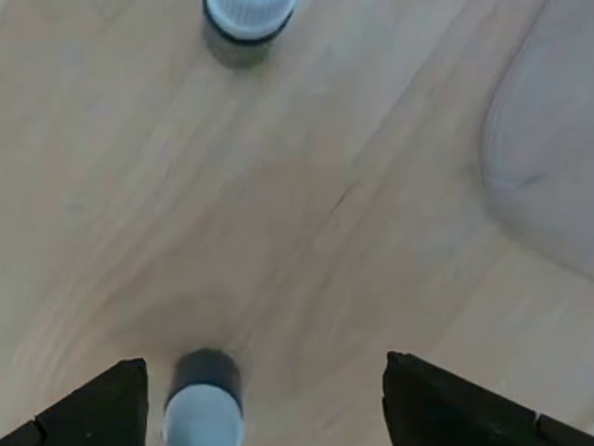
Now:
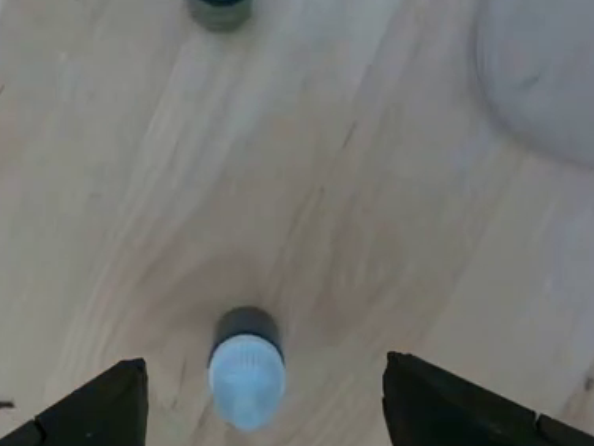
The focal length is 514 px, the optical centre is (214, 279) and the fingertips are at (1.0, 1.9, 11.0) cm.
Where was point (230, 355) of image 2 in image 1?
[188, 403]
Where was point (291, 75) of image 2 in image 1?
[296, 125]
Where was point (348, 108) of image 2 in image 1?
[347, 168]
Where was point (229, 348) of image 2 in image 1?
[188, 396]
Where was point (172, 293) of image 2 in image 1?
[137, 323]
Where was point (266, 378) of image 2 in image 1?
[222, 432]
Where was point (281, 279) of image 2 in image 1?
[252, 327]
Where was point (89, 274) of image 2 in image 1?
[52, 289]
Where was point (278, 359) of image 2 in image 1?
[237, 413]
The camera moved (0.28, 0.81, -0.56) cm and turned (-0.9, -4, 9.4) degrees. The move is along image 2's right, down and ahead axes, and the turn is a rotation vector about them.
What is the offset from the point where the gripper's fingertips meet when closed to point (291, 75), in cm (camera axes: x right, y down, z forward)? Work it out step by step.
Match in image 1: (296, 125)
Lens distortion: small
With the camera's turn undone = (296, 125) rotated by (0.9, 4, -9.4) degrees = (306, 100)
Parallax in y = 100 - 75 = 25 px
Pixels from centre = 100 - 279 = -179 px
Depth = (focal length * move down - pixels from centre * move ahead) / parallax = (514 * 0.81 - (-179) * (-0.56)) / 25 = (416.34 - 100.24) / 25 = 316.1 / 25 = 12.6 cm
Right of the camera = (x - centre x) * depth / focal length = (291 - 214) * 12.6 / 514 = 1.9 cm
Down from the camera = (y - centre y) * depth / focal length = (75 - 279) * 12.6 / 514 = -5.0 cm
From the fingertips = (right, down, depth) - fingertips = (1.9, -5.0, 12.6) - (1.0, 1.9, 11.0) = (0.9, -6.9, 1.6) cm
Would the fingertips close on that exact spot? no
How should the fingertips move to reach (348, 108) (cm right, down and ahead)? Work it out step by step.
Match in image 1: (347, 168)
Lens distortion: small
With the camera's turn undone = (347, 168) rotated by (0.9, 4, -9.4) degrees = (365, 134)
Parallax in y = 134 - 108 = 26 px
Pixels from centre = 134 - 279 = -145 px
Depth = (focal length * move down - pixels from centre * move ahead) / parallax = (514 * 0.81 - (-145) * (-0.56)) / 26 = (416.34 - 81.2) / 26 = 335.14 / 26 = 12.9 cm
Right of the camera = (x - centre x) * depth / focal length = (348 - 214) * 12.9 / 514 = 3.4 cm
Down from the camera = (y - centre y) * depth / focal length = (108 - 279) * 12.9 / 514 = -4.3 cm
From the fingertips = (right, down, depth) - fingertips = (3.4, -4.3, 12.9) - (1.0, 1.9, 11.0) = (2.4, -6.2, 1.9) cm
Would the fingertips close on that exact spot? no
